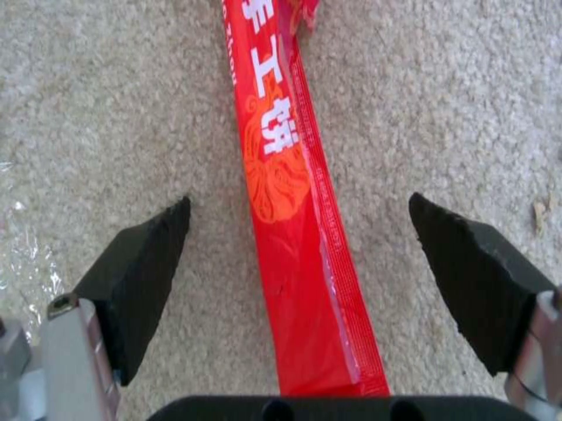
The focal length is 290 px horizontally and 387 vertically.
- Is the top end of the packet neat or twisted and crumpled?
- The top end of the packet looks twisted and crumpled.
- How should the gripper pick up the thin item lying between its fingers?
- Pinch it gently across its narrow width.
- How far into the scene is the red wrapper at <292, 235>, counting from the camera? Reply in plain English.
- It's 10.1 cm away.
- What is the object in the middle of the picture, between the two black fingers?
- It is a long red plastic wrapper with white characters printed on it.
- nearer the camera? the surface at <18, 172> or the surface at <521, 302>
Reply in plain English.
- The nearer one is the surface at <521, 302>.
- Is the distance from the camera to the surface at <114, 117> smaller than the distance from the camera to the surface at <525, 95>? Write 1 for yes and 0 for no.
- 1
